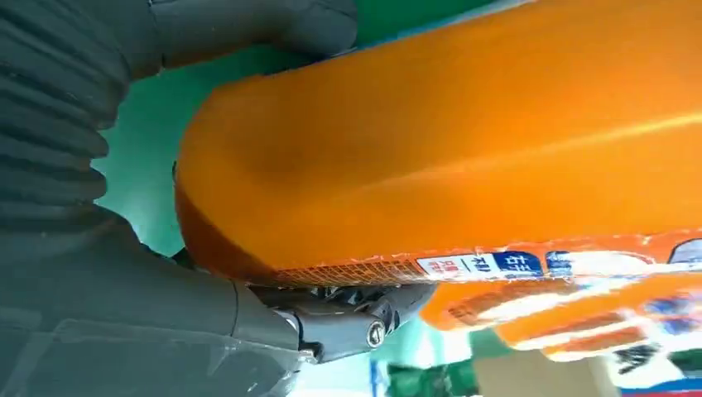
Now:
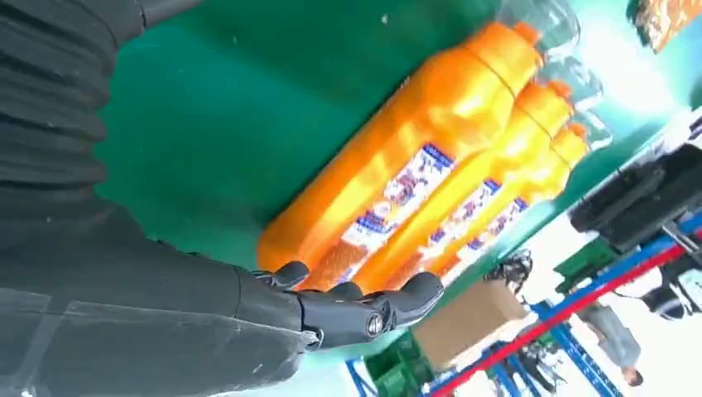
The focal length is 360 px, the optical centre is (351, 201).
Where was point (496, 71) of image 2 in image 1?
out of view
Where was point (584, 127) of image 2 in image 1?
out of view
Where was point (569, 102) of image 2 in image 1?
out of view
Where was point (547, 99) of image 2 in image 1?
out of view
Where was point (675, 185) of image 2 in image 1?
out of view
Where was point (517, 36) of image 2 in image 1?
out of view
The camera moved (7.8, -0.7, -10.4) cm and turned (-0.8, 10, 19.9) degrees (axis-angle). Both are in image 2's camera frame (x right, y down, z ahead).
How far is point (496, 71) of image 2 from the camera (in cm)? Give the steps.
In image 1: out of view, so can't triangulate
Estimated depth ≈ 23.5 cm
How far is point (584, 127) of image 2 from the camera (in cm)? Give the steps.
In image 1: out of view, so can't triangulate
Estimated depth ≈ 38.3 cm
